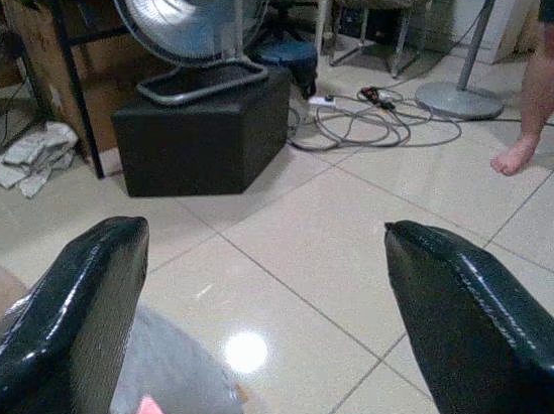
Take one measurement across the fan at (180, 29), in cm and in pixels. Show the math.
Actual size ≈ 37.0 cm
Edge pixels: (128, 29), (258, 29)
Size in pixels = 258 − 128 = 130 px
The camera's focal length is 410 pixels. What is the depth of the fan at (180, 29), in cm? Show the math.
Depth = focal length × actual size ÷ size in pixels = 410 × 37.0 ÷ 130 = 116.7 cm
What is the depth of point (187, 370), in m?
0.62
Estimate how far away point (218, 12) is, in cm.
112.9
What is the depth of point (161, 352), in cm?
57.6
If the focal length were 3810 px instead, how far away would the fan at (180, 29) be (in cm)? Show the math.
Depth = focal length × actual size ÷ size in pixels = 3810 × 37.0 ÷ 130 = 1084.4 cm
